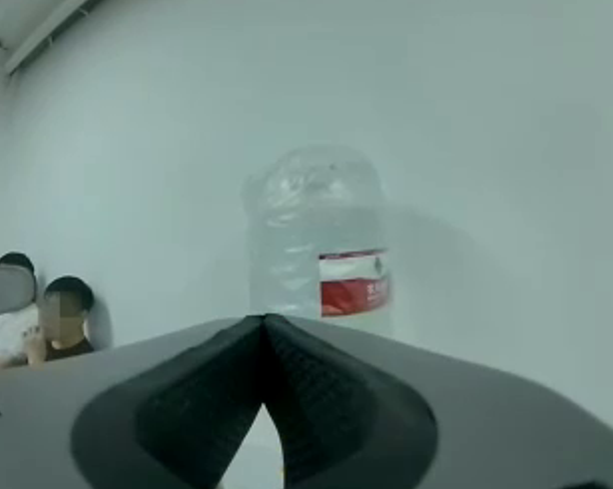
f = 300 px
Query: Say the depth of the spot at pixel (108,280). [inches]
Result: 43.6 inches
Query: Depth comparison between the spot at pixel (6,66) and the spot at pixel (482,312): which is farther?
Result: The spot at pixel (6,66)
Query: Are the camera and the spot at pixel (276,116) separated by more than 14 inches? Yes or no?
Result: Yes
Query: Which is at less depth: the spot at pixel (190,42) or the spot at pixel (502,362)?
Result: The spot at pixel (502,362)
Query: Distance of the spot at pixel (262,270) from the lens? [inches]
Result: 21.4 inches
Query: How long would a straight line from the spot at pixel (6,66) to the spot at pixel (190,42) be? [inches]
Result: 96.3 inches
